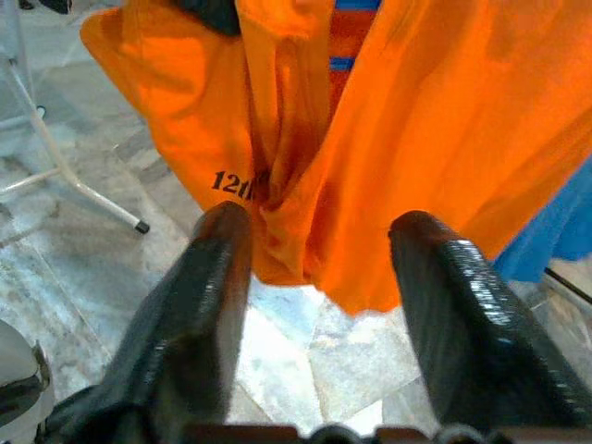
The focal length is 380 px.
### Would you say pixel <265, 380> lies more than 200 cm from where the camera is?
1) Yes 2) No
2

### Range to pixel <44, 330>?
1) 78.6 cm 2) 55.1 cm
1

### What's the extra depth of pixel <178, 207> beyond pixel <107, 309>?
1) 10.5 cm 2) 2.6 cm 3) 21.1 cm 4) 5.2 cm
3

